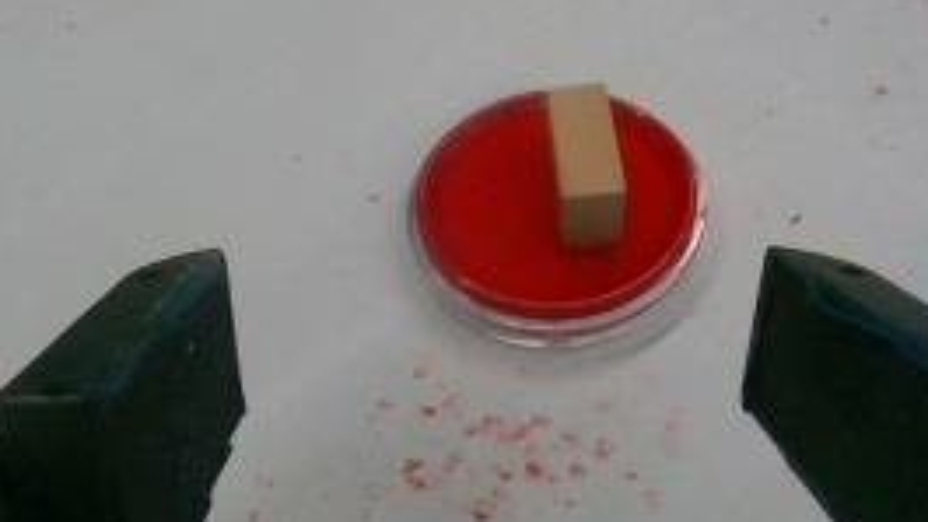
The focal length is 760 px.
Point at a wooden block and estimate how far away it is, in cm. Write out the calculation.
Location: (583, 124)
Endpoints: (580, 85), (597, 245)
Span in pixels = √((597 − 580)² + (245 − 85)²) = 161 px
Actual span ≈ 4.0 cm
Depth = focal length × actual span / span in pixels = 760 × 4.0 / 161 = 18.9 cm
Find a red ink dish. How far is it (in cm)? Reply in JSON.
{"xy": [551, 296], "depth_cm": 19.1}
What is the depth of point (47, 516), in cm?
7.5
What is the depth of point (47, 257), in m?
0.239
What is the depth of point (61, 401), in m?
0.071
